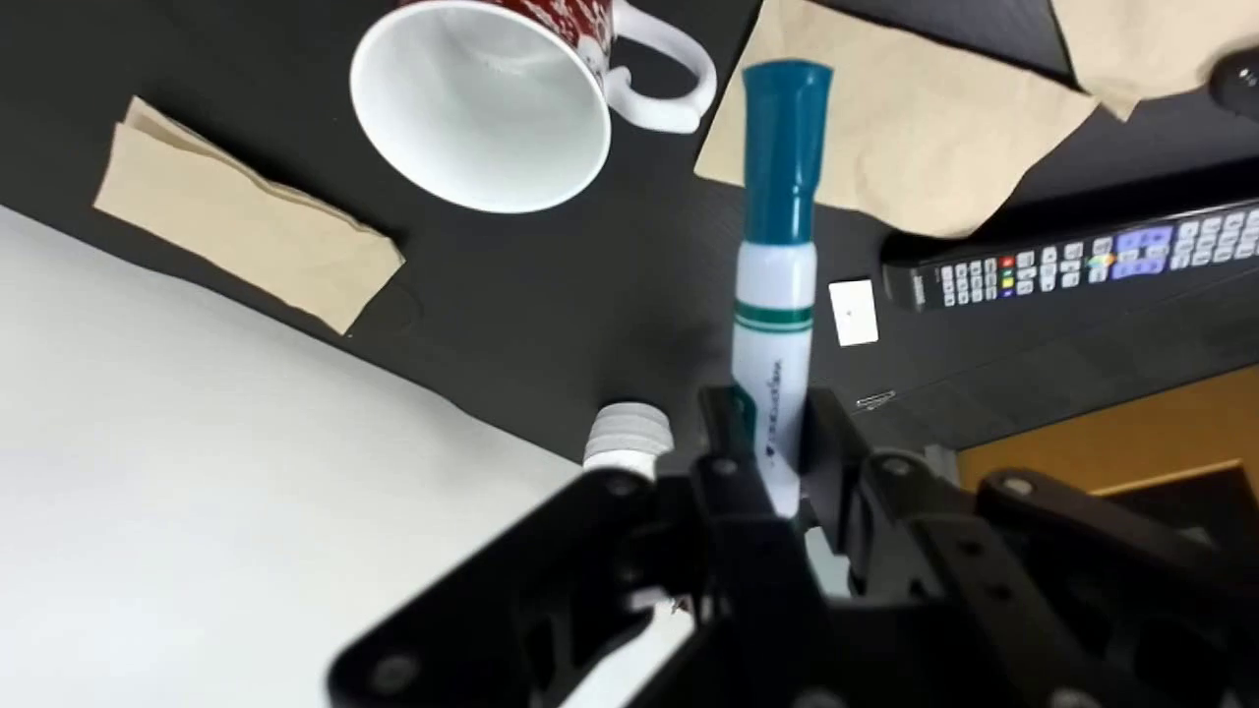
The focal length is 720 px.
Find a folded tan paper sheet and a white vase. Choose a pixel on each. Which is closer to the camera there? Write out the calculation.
Folded tan paper sheet: at (247, 221), depth ≈ 45.2 cm
White vase: at (629, 434), depth ≈ 59.9 cm
Compare the depths: 45.2 < 59.9
Closer: folded tan paper sheet
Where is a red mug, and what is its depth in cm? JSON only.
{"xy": [482, 109], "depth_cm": 31.4}
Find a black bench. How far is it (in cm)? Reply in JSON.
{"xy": [551, 305], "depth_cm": 51.1}
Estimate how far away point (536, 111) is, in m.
0.320
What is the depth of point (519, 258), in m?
0.472
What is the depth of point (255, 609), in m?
0.549
